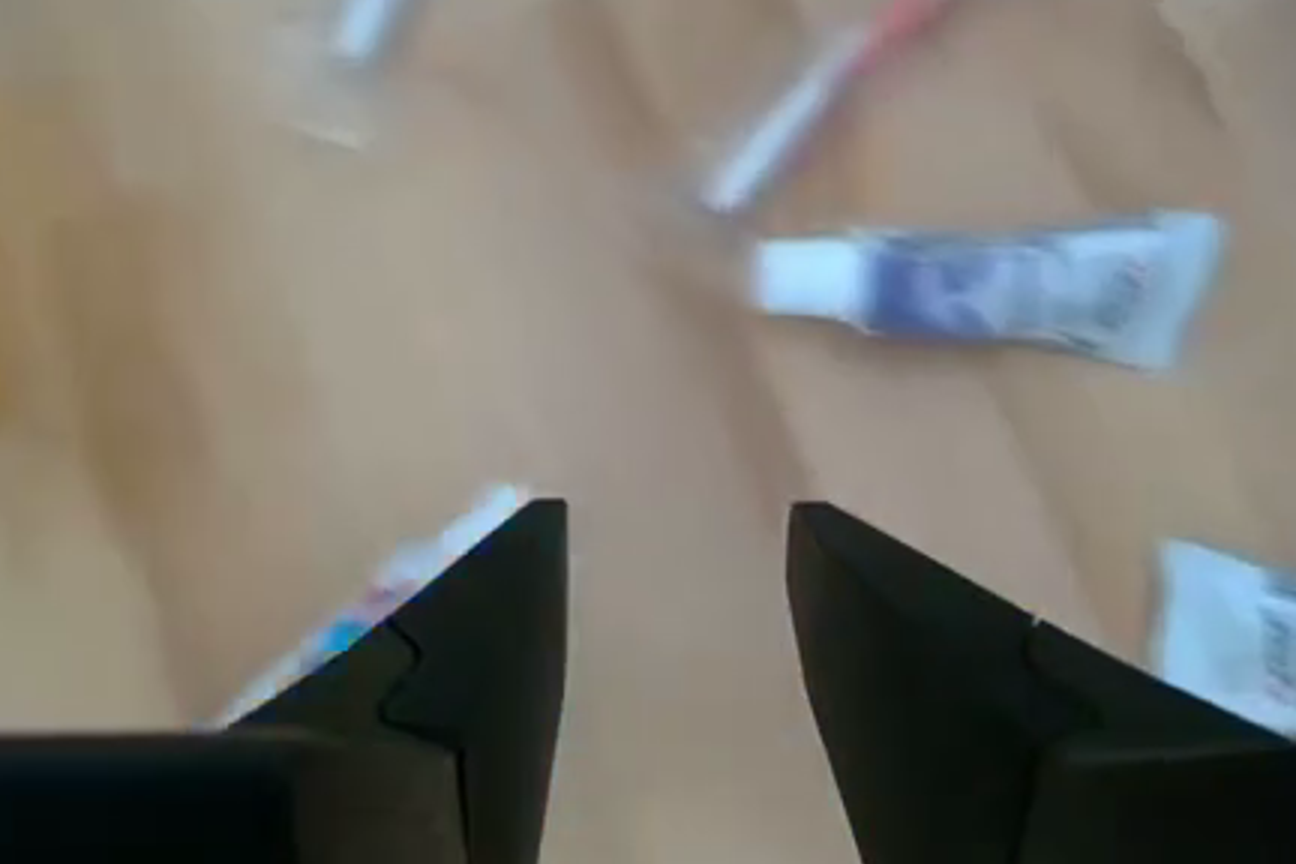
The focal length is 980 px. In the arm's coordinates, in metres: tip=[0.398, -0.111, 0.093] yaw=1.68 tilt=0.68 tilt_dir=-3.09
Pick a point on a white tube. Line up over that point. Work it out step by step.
White tube: pixel (994, 289)
Where the gripper would land: (626, 629)
Gap right in the picture ≈ 0.077 m
Gap up in the picture ≈ 0.067 m
Picture right, in the arm's axes = (cos(yaw), sin(yaw)) = (cos(1.68), sin(1.68)) = (-0.109, 0.994)
Picture up, in the arm's axes = (-sin(yaw), cos(yaw)) = (-0.994, -0.109)
Move = gap right · picture right + gap up · picture up = 0.077 · (-0.109, 0.994) + 0.067 · (-0.994, -0.109) = (-0.075, 0.069) m
Goal = tip + move = (0.398, -0.111) + (-0.075, 0.069) = (0.323, -0.042) m
Distance to move = √((-0.075)² + 0.069²) = 0.102 m
Lined up to begin with (within 0.02 m)? 0.102 ≥ 0.02, so no
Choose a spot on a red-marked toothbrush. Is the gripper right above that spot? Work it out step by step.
Red-marked toothbrush: pixel (898, 19)
Where the gripper would land: (626, 629)
Gap right in the picture ≈ 0.068 m
Gap up in the picture ≈ 0.146 m
Picture right, in the arm's axes = (cos(yaw), sin(yaw)) = (cos(1.68), sin(1.68)) = (-0.109, 0.994)
Picture up, in the arm's axes = (-sin(yaw), cos(yaw)) = (-0.994, -0.109)
Move = gap right · picture right + gap up · picture up = 0.068 · (-0.109, 0.994) + 0.146 · (-0.994, -0.109) = (-0.153, 0.052) m
Goal = tip + move = (0.398, -0.111) + (-0.153, 0.052) = (0.245, -0.059) m
Distance to move = √((-0.153)² + 0.052²) = 0.162 m
Lined up (within 0.02 m)? 0.162 ≥ 0.02, so no
